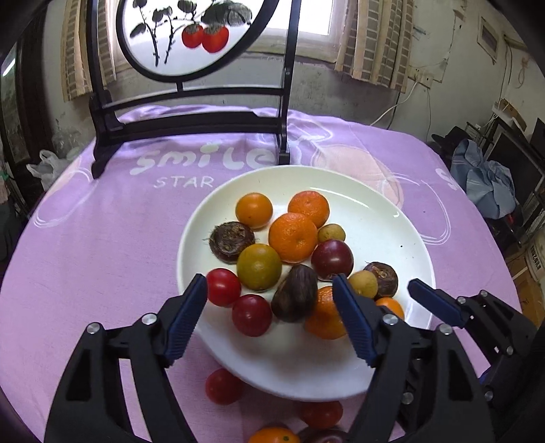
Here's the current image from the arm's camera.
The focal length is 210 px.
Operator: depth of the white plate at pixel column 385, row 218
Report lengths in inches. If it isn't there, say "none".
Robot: 9.2 inches
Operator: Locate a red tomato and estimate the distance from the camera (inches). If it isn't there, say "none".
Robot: column 223, row 386, 4.3 inches
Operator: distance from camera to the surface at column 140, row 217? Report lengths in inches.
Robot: 8.7 inches
